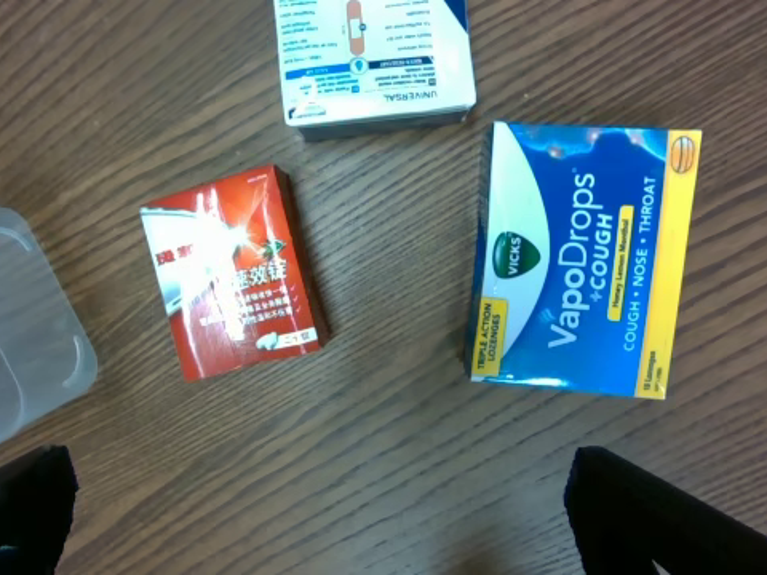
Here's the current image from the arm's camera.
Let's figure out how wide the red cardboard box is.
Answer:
Somewhere near 7.0 cm.
